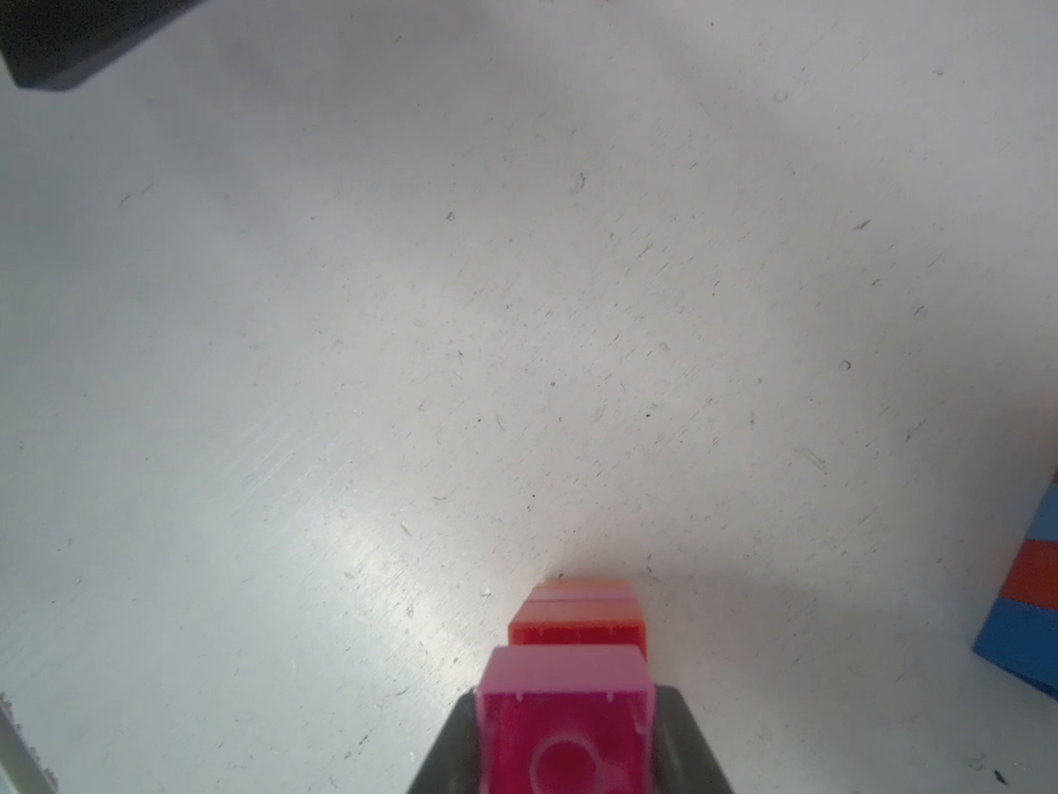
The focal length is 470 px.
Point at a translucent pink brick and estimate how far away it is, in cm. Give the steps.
Pixel: (563, 698)
Edge pixels: (480, 745), (651, 745)
Size in the image = 651 - 480 = 171 px
True size: about 2.8 cm
Distance from the camera = focal length * true size / size in the image = 470 * 2.8 / 171 = 7.7 cm
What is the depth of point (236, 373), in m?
0.173
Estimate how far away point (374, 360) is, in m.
0.169
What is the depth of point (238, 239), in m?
0.178
